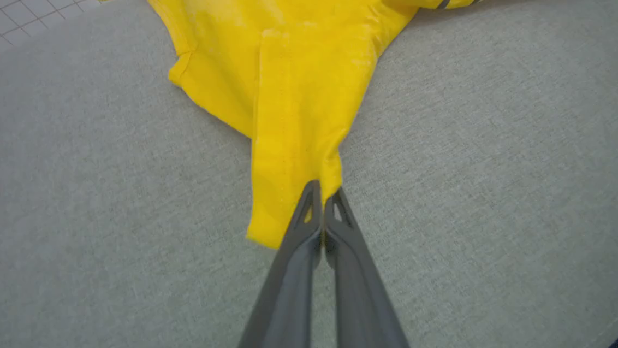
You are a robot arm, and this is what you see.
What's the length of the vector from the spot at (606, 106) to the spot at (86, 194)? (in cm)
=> 35.4 cm
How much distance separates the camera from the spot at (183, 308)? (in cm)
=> 14.3 cm
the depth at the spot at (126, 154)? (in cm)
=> 18.1 cm
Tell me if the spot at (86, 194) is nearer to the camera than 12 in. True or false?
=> True
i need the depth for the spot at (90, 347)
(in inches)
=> 5.5 in
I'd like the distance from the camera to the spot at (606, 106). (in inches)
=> 6.5 in
